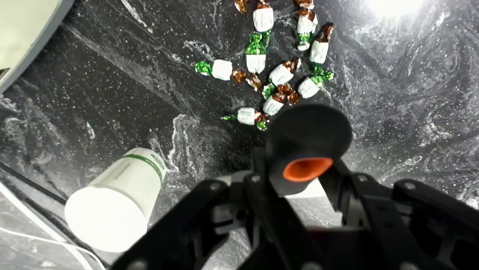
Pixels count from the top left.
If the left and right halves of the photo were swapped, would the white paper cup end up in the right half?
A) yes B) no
A
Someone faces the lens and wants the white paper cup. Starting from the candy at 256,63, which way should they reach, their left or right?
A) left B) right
B
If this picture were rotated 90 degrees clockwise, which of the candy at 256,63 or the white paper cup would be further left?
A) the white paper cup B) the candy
A
